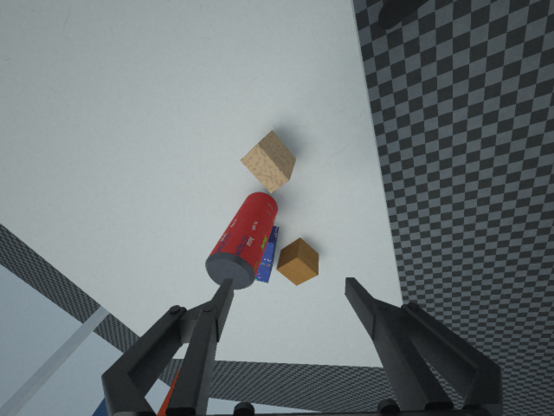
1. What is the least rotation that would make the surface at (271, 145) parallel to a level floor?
around 90 deg
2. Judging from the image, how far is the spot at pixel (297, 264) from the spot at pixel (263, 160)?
around 170 mm
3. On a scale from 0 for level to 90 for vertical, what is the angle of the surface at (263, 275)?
around 1 deg
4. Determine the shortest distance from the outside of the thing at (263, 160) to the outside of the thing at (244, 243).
around 40 mm
